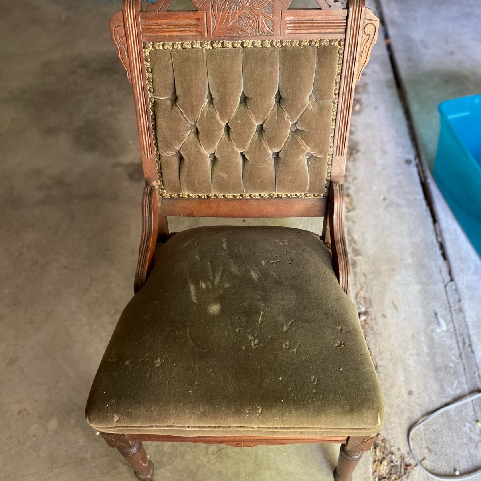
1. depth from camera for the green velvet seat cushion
Estimated at 114.3 centimetres.
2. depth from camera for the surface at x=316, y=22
Estimated at 118.4 centimetres.
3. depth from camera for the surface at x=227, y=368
Estimated at 111.7 centimetres.
